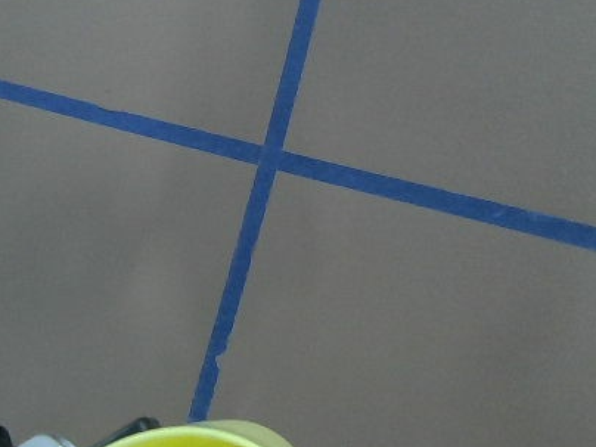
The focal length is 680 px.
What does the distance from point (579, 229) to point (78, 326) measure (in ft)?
0.825

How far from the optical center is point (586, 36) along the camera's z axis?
0.304 m

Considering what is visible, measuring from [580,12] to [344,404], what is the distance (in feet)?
0.668

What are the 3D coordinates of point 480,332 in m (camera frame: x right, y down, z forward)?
(0.081, 0.049, 0.309)

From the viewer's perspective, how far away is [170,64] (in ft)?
1.158

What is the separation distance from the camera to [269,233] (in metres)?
0.335

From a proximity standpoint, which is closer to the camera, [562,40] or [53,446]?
[53,446]

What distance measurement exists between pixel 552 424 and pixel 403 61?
0.174 meters

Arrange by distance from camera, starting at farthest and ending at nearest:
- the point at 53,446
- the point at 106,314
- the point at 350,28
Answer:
the point at 106,314, the point at 350,28, the point at 53,446

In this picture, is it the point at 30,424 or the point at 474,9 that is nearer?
the point at 474,9

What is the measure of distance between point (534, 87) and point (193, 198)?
0.168m

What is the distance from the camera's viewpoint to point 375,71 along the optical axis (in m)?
0.326

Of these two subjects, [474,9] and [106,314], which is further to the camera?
[106,314]

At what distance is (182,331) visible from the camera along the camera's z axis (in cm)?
34.5

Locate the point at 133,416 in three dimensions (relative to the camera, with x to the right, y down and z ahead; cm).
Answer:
(-8.6, 10.2, 35.0)

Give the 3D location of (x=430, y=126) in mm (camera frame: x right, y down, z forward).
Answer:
(60, -45, 318)

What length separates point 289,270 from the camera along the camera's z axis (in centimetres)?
33.2

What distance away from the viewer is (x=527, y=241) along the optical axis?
0.306m

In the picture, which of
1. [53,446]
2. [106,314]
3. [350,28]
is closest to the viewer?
[53,446]

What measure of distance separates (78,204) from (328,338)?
153 millimetres

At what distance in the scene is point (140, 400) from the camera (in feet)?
1.145

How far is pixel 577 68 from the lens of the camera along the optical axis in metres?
0.304
